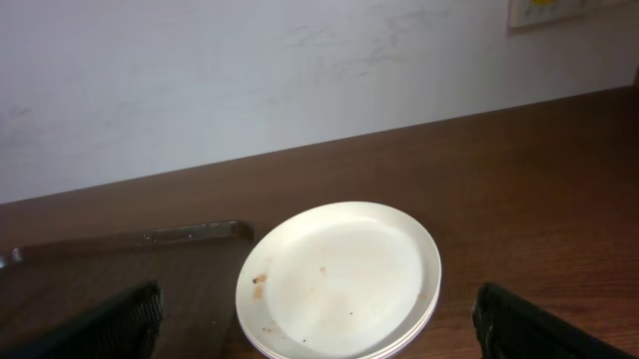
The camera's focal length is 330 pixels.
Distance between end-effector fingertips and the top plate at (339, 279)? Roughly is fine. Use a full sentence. From the fingertips, the distance to the top plate comes to 22 centimetres.
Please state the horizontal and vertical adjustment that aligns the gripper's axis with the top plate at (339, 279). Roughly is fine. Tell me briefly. Go 2 centimetres right and 14 centimetres down.
